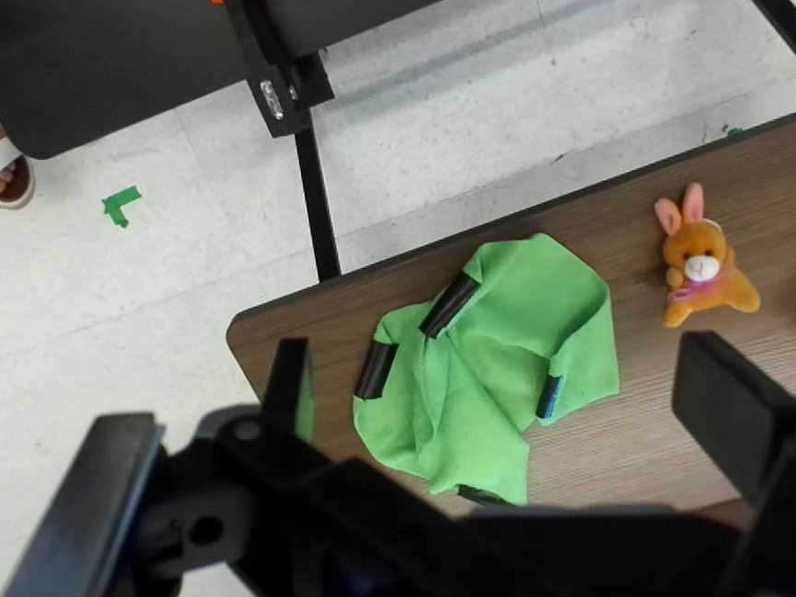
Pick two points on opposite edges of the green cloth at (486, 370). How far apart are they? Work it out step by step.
Real size: about 20.9 cm
Endpoints: (404, 471), (579, 259)
Size in pixels = sqrt((579 - 404)^2 + (471 - 259)^2) = 275 px
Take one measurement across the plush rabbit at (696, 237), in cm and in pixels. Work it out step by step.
Real size: about 7.8 cm
Endpoints: (687, 187), (711, 308)
Size in pixels = sqrt((711 - 687)^2 + (308 - 187)^2) = 123 px
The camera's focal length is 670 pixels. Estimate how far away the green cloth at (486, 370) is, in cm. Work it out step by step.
Depth = focal length * real size / size in pixels = 670 * 20.9 / 275 = 50.9 cm
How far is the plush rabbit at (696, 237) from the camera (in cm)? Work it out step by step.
Depth = focal length * real size / size in pixels = 670 * 7.8 / 123 = 42.5 cm
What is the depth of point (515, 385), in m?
0.489
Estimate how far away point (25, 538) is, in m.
1.639
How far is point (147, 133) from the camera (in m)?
1.195
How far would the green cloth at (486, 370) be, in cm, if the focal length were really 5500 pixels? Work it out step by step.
Depth = focal length * real size / size in pixels = 5500 * 20.9 / 275 = 418.0 cm
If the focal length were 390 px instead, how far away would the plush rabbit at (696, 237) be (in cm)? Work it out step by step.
Depth = focal length * real size / size in pixels = 390 * 7.8 / 123 = 24.7 cm
